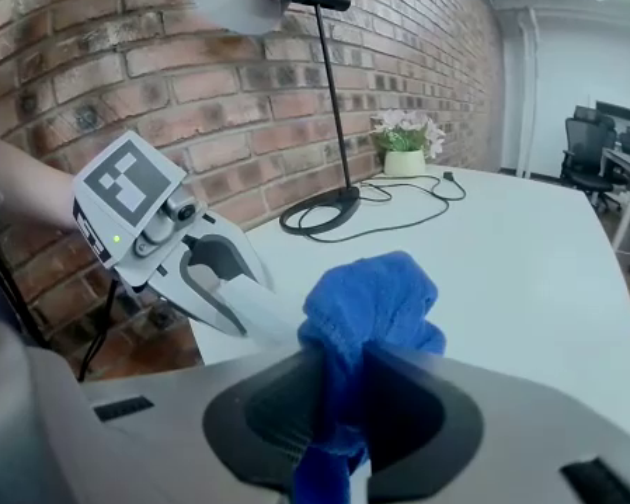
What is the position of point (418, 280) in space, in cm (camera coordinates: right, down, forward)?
(5.9, 1.7, 11.2)

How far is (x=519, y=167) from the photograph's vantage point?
2.090 meters

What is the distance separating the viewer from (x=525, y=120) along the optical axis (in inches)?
67.39

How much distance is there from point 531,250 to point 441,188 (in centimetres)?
28.5

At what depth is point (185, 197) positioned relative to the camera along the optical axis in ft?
0.572

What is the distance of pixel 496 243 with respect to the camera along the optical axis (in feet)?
0.789

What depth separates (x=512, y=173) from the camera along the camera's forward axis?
7.301ft

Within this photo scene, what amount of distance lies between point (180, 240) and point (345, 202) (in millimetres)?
318

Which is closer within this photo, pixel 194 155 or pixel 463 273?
pixel 463 273

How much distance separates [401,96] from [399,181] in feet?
1.173

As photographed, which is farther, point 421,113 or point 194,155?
point 421,113

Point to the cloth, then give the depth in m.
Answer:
(368,302), 0.108 m

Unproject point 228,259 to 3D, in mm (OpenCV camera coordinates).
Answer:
(-96, 8, 230)

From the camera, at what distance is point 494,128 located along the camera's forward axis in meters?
1.646

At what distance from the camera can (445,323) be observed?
0.173 meters

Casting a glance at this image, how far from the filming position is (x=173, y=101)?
0.269 meters

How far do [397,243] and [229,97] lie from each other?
1.271 ft

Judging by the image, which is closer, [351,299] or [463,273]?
[351,299]
